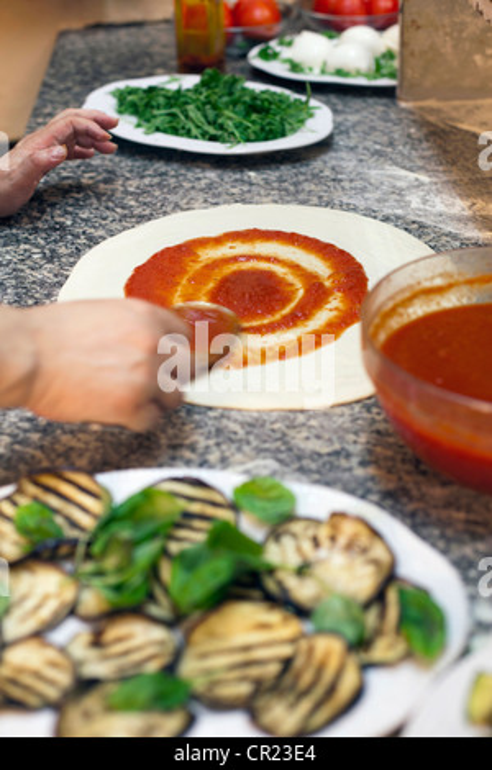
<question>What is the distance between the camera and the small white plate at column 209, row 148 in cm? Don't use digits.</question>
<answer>One hundred thirty-eight centimetres</answer>
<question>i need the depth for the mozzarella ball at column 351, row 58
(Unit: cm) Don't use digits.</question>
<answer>One hundred sixty centimetres</answer>
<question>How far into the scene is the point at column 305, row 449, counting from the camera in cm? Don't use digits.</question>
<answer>Ninety-seven centimetres</answer>
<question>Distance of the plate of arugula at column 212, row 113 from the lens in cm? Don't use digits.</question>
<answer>One hundred forty-two centimetres</answer>
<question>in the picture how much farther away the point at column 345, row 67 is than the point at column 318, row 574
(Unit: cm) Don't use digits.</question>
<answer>Seventy-seven centimetres</answer>
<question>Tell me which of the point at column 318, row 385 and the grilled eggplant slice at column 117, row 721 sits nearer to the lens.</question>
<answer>The grilled eggplant slice at column 117, row 721</answer>
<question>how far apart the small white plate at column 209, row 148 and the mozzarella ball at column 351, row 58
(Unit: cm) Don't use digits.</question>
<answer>Thirty-three centimetres</answer>
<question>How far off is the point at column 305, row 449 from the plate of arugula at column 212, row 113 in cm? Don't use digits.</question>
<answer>Fifty-nine centimetres</answer>
